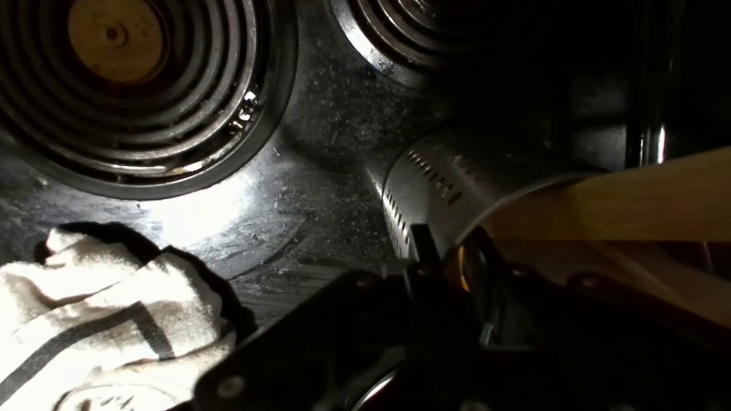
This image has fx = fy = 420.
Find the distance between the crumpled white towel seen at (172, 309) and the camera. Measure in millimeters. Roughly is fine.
308 millimeters
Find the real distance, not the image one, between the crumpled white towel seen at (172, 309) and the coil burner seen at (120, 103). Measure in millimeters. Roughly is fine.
151 millimeters
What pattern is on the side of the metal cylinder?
It has rows of small slot-like holes.
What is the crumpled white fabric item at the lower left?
It looks like a kitchen towel.
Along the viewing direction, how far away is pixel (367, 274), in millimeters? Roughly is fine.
124 millimeters
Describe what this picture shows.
A robot gripper is over a dark stovetop with coil burners, a crumpled white towel, and a metal holder with wooden utensils in it.
